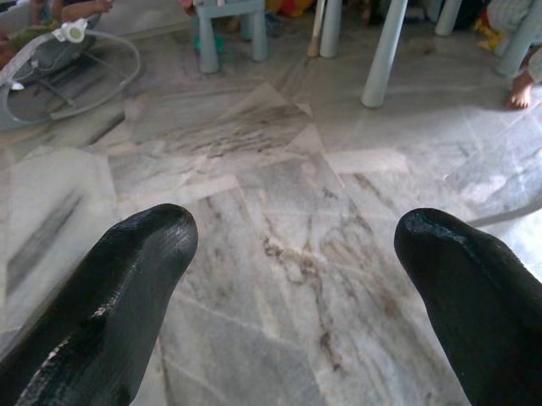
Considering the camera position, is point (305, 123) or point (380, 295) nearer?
point (380, 295)

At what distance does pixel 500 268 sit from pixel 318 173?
3.483 ft

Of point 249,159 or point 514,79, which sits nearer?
point 249,159

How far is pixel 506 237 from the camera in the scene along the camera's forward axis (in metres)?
0.97

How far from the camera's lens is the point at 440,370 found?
743 mm

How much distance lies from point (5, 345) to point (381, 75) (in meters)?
1.36

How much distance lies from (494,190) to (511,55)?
0.74 meters

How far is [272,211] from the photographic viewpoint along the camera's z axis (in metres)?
1.02

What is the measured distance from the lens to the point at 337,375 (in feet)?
2.43

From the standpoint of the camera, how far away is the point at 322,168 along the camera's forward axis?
113.4cm

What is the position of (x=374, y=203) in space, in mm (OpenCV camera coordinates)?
(301, 0, 1039)

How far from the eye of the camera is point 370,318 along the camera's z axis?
0.82m

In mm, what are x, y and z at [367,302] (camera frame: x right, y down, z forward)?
(228, 243, 846)

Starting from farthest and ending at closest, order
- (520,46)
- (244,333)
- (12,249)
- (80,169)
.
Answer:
(520,46) > (80,169) > (12,249) > (244,333)

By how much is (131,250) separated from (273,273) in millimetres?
846

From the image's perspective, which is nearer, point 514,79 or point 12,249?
point 12,249

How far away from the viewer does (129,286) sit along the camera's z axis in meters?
0.07

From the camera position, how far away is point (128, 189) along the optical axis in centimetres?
109.1

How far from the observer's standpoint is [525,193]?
1.06 m

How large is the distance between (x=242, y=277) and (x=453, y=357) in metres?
0.83

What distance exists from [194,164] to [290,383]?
73.4 centimetres

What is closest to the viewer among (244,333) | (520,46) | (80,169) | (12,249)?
(244,333)

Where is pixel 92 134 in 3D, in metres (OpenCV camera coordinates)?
(-0.679, -0.256, 1.278)
